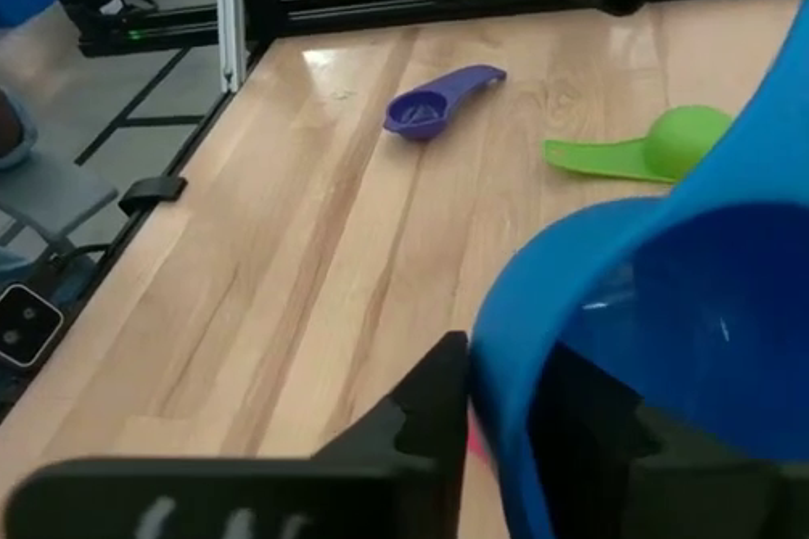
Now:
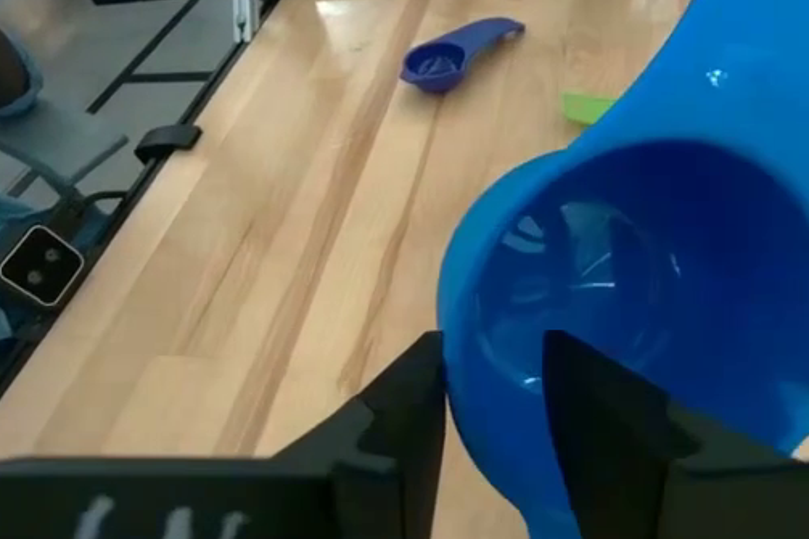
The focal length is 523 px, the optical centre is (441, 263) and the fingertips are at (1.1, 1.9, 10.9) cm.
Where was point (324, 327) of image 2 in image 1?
[306, 381]
